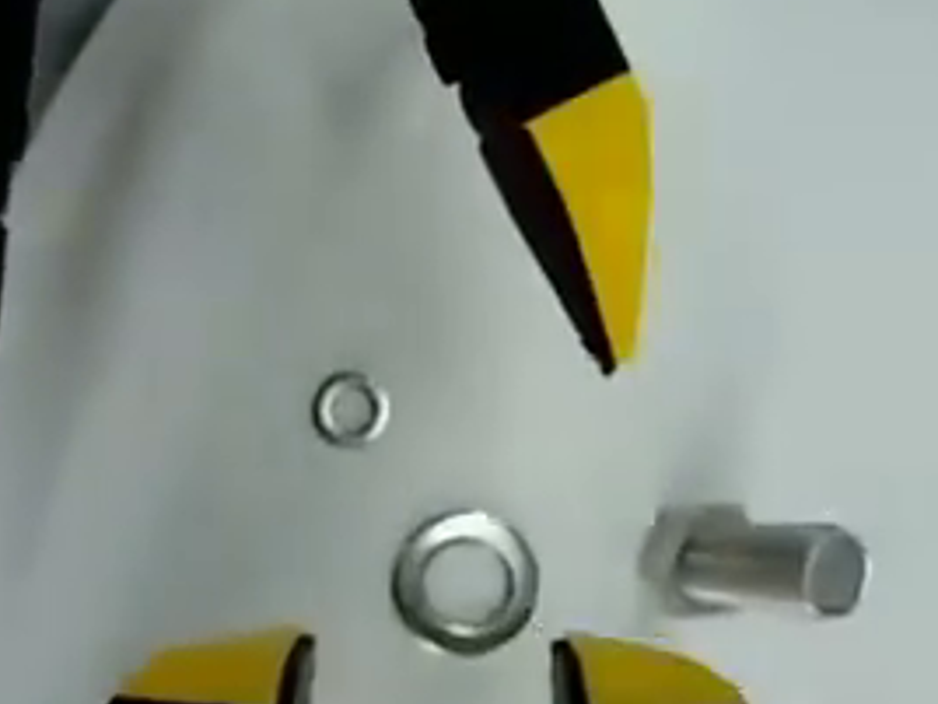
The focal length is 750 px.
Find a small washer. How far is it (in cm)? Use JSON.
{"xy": [463, 635], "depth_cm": 17.1}
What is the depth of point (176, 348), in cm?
18.7
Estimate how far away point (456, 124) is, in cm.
20.7
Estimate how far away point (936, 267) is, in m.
0.205
